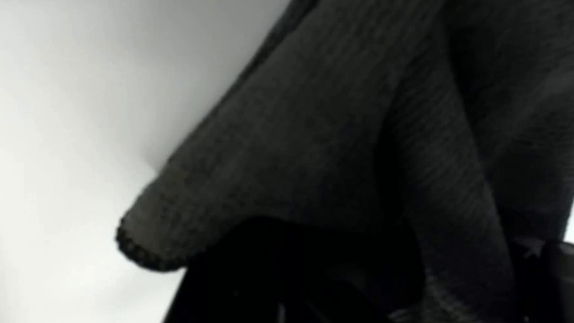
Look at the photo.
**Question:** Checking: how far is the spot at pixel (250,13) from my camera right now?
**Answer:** 4.8 in

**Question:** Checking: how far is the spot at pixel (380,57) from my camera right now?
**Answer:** 4.2 in

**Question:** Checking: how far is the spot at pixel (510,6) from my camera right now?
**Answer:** 4.3 in

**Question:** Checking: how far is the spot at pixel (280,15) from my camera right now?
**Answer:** 4.8 in

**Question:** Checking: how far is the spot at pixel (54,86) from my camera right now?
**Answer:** 4.7 in

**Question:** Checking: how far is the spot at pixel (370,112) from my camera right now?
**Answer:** 4.5 in

